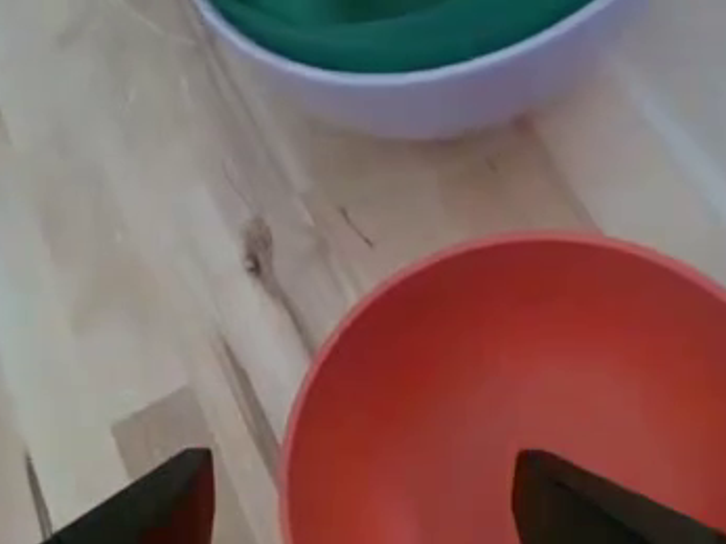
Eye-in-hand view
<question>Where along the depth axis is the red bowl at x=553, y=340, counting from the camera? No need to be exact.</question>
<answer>24 centimetres</answer>
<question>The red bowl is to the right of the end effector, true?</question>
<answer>yep</answer>
